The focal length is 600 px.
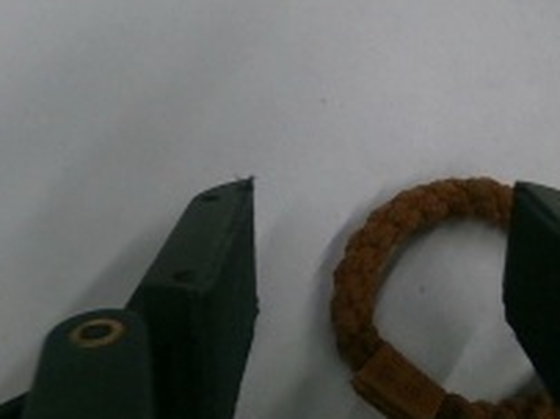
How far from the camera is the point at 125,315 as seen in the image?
70 millimetres

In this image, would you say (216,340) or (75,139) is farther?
(75,139)

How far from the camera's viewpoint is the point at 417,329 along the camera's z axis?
0.121 meters

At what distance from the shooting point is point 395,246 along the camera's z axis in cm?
12.0

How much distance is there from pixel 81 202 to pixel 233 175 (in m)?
0.031

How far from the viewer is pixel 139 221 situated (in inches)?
4.90

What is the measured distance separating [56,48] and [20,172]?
29 millimetres

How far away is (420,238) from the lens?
0.126 metres

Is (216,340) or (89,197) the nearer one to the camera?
(216,340)

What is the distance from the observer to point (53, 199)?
0.125m

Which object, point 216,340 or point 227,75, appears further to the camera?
point 227,75

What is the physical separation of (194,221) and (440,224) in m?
0.062

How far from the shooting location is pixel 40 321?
119 mm

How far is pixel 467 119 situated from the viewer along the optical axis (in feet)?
0.438

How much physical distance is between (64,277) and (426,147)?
80 mm

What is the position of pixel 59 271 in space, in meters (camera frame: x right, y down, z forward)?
(-0.043, 0.012, 0.121)

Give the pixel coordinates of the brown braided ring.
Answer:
[423,315]

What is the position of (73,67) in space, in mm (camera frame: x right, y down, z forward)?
(-44, -31, 132)
